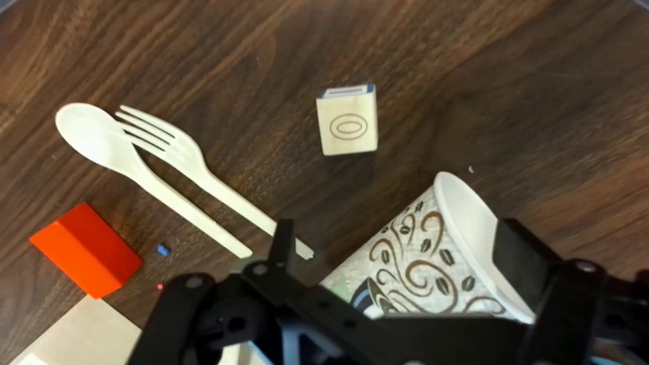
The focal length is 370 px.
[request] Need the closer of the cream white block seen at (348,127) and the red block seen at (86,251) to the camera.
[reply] The cream white block is closest.
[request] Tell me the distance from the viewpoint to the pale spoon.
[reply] 24.5 cm, roughly.
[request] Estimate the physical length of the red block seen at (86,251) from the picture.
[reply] Maybe 6.0 cm.
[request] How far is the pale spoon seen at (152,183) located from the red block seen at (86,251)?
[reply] roughly 6.5 cm
